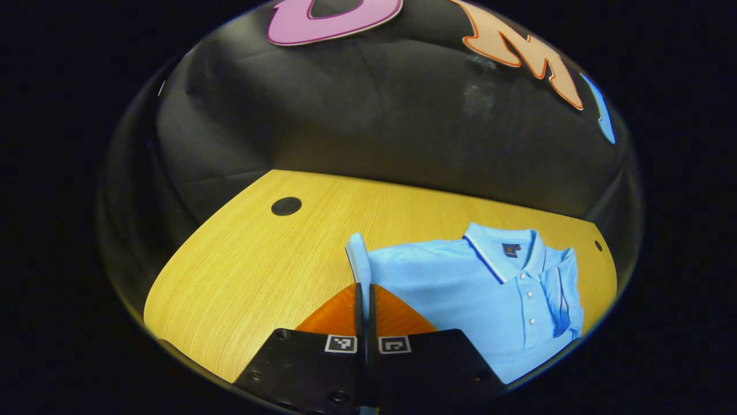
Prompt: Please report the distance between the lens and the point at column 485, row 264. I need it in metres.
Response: 0.203 m

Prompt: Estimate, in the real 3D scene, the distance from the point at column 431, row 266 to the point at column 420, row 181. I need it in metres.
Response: 0.194 m

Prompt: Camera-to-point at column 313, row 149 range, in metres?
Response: 0.322 m

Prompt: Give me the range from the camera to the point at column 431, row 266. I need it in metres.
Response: 0.202 m

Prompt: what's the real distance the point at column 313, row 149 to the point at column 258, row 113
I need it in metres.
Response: 0.151 m

